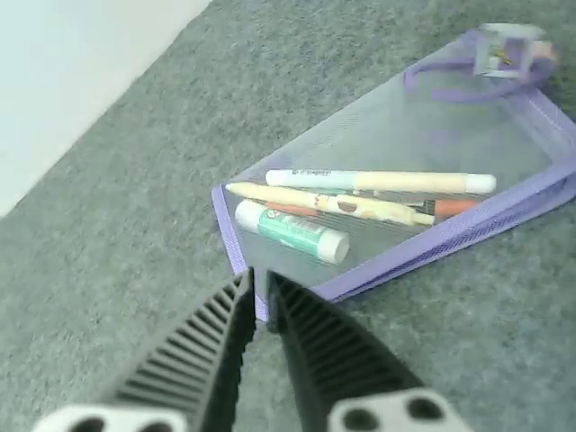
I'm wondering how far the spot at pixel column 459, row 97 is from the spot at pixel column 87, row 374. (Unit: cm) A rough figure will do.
roughly 33 cm
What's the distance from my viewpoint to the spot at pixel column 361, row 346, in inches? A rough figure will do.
Roughly 4 in.
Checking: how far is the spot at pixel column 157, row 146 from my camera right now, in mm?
Depth: 403 mm.
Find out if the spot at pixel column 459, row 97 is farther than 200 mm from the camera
yes
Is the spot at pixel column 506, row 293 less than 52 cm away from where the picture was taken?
yes
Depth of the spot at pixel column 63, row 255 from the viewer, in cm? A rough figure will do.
Estimated at 37 cm.
